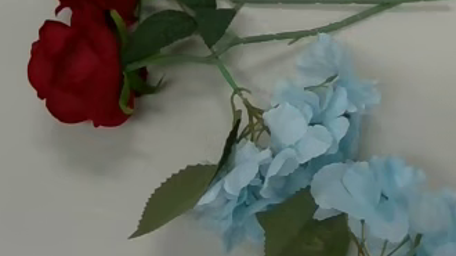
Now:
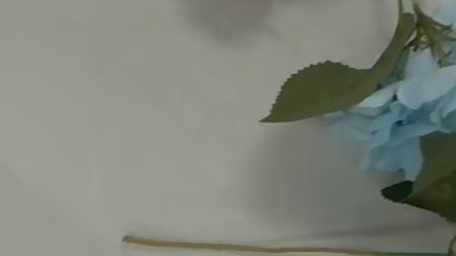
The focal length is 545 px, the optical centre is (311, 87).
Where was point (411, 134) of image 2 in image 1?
[249, 213]
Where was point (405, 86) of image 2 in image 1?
[229, 178]
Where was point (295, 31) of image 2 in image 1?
[158, 147]
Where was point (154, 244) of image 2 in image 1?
out of view
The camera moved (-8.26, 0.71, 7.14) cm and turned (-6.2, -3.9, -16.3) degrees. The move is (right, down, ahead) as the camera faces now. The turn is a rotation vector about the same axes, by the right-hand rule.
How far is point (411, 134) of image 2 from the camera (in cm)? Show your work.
Same point in image 1: (249, 213)
Lens distortion: small
Without the rotation = (249, 213) rotated by (6.2, 3.9, 16.3) degrees = (263, 136)
Disparity in x = 263 - 411 = -148 px
Pixels from centre = 263 - 311 = -48 px
Depth = (focal length * move right - pixels from centre * move ahead) / disparity = (545 * (-8.26) - (-48) * 7.14) / (-148) = (-4501.7 - (-342.72)) / (-148) = -4158.98 / (-148) = 28.1 cm
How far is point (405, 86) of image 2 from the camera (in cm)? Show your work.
Same point in image 1: (229, 178)
Lens distortion: small
Without the rotation = (229, 178) rotated by (6.2, 3.9, 16.3) degrees = (253, 98)
Disparity in x = 253 - 405 = -152 px
Pixels from centre = 253 - 311 = -58 px
Depth = (focal length * move right - pixels from centre * move ahead) / disparity = (545 * (-8.26) - (-58) * 7.14) / (-152) = (-4501.7 - (-414.12)) / (-152) = -4087.58 / (-152) = 26.9 cm
